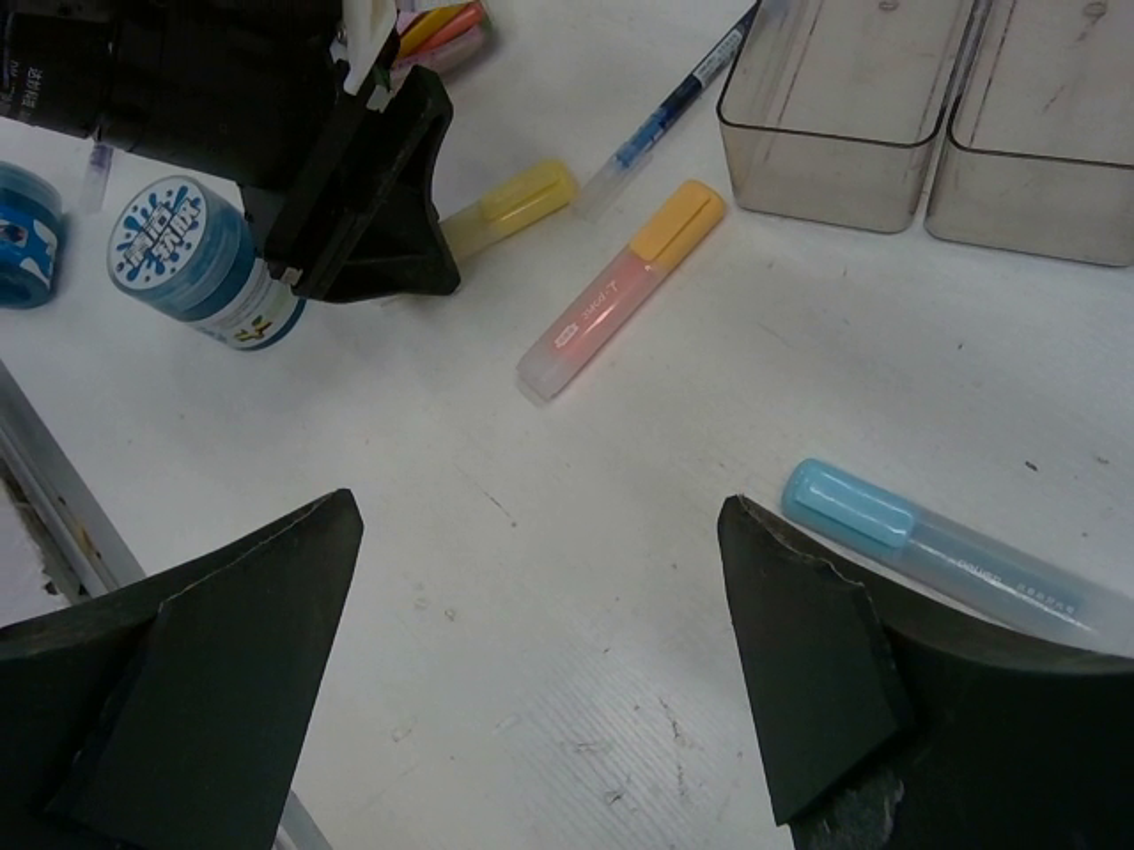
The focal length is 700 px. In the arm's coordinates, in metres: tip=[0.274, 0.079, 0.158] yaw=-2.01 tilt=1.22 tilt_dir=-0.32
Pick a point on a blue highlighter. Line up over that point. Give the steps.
Blue highlighter: at (851, 505)
Where the gripper would land: (657, 583)
Offset right in the image: about 0.075 m
Offset up in the image: about 0.023 m
Image right, in the arm's axes = (cos(yaw), sin(yaw)) = (cos(-2.01), sin(-2.01)) = (-0.425, -0.905)
Image up, in the arm's axes = (-sin(yaw), cos(yaw)) = (0.905, -0.425)
Move = offset right * image right + offset up * image up = 0.075 * (-0.425, -0.905) + 0.023 * (0.905, -0.425) = (-0.011, -0.078) m
Goal = tip + move = (0.274, 0.079) + (-0.011, -0.078) = (0.263, 0.001) m
Length of the move = sqrt((-0.011)^2 + (-0.078)^2) = 0.079 m
Lined up before the move (within 0.02 m)? 0.079 >= 0.02, so no
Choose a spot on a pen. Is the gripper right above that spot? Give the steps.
Pen: at (684, 98)
Where the gripper would land: (657, 583)
Offset right in the image: about 0.024 m
Offset up in the image: about 0.224 m
Image right, in the arm's axes = (cos(yaw), sin(yaw)) = (cos(-2.01), sin(-2.01)) = (-0.425, -0.905)
Image up, in the arm's axes = (-sin(yaw), cos(yaw)) = (0.905, -0.425)
Move = offset right * image right + offset up * image up = 0.024 * (-0.425, -0.905) + 0.224 * (0.905, -0.425) = (0.193, -0.117) m
Goal = tip + move = (0.274, 0.079) + (0.193, -0.117) = (0.467, -0.038) m
Length of the move = sqrt(0.193^2 + (-0.117)^2) = 0.226 m
Lined up (within 0.02 m)? 0.226 >= 0.02, so no
